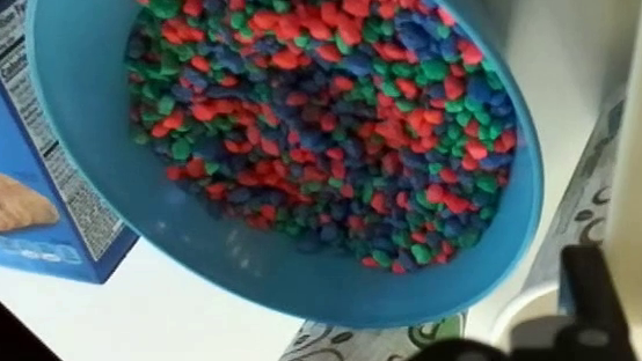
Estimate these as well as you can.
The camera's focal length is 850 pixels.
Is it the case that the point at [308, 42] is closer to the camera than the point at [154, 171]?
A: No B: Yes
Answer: B
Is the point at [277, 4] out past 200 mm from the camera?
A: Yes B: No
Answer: A
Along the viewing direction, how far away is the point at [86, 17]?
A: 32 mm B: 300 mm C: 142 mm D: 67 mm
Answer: B
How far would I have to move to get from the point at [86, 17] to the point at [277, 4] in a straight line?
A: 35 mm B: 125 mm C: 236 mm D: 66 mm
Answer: D
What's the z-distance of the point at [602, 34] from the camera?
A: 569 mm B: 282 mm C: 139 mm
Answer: B
